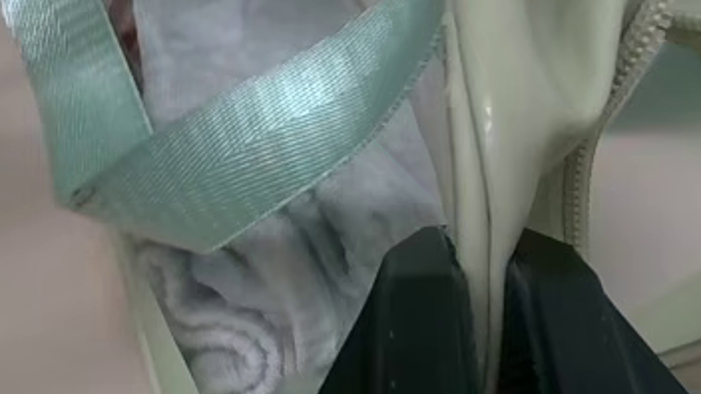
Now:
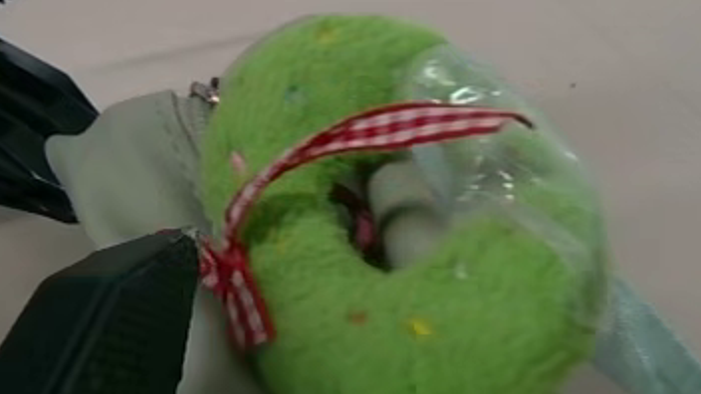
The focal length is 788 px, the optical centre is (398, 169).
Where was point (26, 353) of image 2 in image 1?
on the gripper
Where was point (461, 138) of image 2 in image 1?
out of view
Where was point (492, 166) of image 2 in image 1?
out of view
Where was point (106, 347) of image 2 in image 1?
on the gripper
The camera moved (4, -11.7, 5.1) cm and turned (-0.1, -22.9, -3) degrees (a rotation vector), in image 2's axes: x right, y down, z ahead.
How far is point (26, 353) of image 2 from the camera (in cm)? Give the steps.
Same point in image 1: it moves with the camera, so can't triangulate
Depth: about 6.8 cm
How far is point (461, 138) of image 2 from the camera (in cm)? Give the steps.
Same point in image 1: out of view, so can't triangulate
Depth: about 12.2 cm
